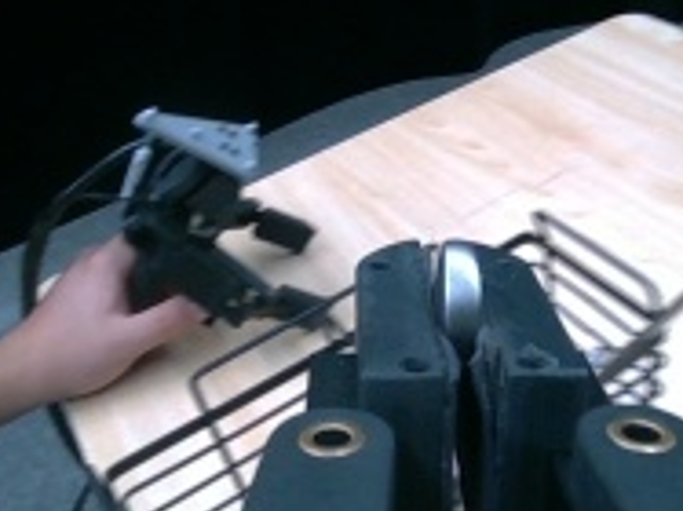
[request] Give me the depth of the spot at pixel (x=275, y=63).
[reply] About 1539 mm.
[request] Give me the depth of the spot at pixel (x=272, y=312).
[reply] About 476 mm.
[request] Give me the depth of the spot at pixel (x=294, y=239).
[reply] About 551 mm.
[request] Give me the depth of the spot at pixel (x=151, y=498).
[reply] About 428 mm.
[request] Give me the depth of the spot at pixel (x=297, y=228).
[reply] About 549 mm.
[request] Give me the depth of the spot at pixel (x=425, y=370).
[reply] About 78 mm.
